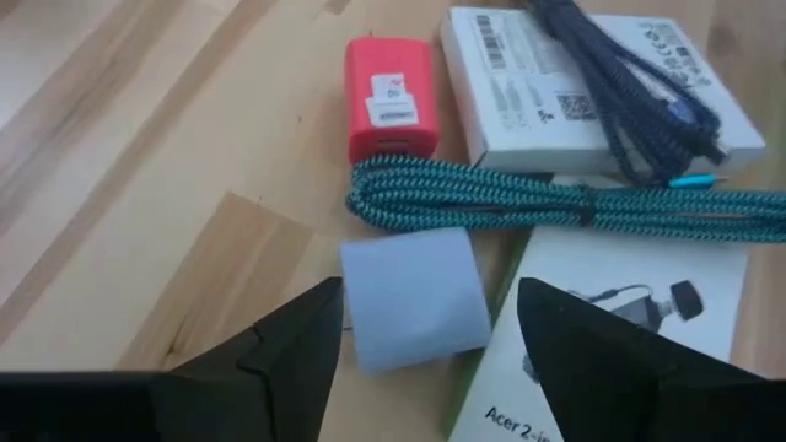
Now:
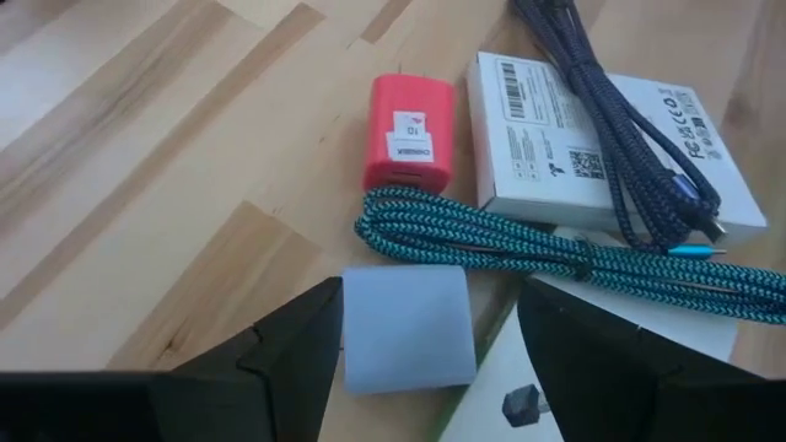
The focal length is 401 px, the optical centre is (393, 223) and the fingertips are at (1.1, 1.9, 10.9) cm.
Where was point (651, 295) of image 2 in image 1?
[658, 231]
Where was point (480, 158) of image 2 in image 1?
[466, 115]
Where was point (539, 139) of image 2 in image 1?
[524, 87]
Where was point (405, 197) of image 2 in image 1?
[394, 164]
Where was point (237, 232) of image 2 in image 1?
[225, 225]
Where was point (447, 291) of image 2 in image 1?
[450, 255]
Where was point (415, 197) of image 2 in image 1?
[405, 163]
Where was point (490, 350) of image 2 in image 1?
[502, 309]
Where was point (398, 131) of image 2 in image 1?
[378, 96]
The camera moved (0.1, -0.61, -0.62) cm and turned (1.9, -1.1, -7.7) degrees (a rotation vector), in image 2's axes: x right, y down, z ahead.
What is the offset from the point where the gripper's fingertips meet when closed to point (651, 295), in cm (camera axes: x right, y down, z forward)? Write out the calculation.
Match in image 1: (658, 231)
Lens distortion: small
With the camera's turn undone = (658, 231) rotated by (-1.9, 1.1, 7.7) degrees = (665, 281)
Shift in x = 665 − 651 = 14 px
Pixels from centre = 665 − 393 = 272 px
Depth = (focal length × move right − pixels from centre × move ahead) ÷ shift = (401 × 0.1 − 272 × (-0.62)) ÷ 14 = (40.1 − (-168.64)) ÷ 14 = 208.74 ÷ 14 = 14.9 cm
Right of the camera = (x − centre x) × depth ÷ focal length = (651 − 393) × 14.9 ÷ 401 = 9.6 cm
Down from the camera = (y − centre y) × depth ÷ focal length = (295 − 223) × 14.9 ÷ 401 = 2.7 cm
From the fingertips = (right, down, depth) − fingertips = (9.6, 2.7, 14.9) − (1.1, 1.9, 10.9) = (8.5, 0.8, 4.0) cm
Between the fingers? no
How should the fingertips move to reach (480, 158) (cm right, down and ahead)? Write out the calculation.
Match in image 1: (466, 115)
Lens distortion: small
With the camera's turn undone = (466, 115) rotated by (-1.9, 1.1, 7.7) degrees = (486, 140)
Shift in y = 140 − 158 = -18 px
Pixels from centre = 140 − 223 = -83 px
Depth = (focal length × move down − pixels from centre × move ahead) ÷ shift = (401 × (-0.61) − (-83) × (-0.62)) ÷ (-18) = (-244.61 − 51.46) ÷ (-18) = -296.07 ÷ (-18) = 16.4 cm
Right of the camera = (x − centre x) × depth ÷ focal length = (480 − 393) × 16.4 ÷ 401 = 3.6 cm
Down from the camera = (y − centre y) × depth ÷ focal length = (158 − 223) × 16.4 ÷ 401 = -2.7 cm
From the fingertips = (right, down, depth) − fingertips = (3.6, -2.7, 16.4) − (1.1, 1.9, 10.9) = (2.5, -4.6, 5.5) cm
Between the fingers? no
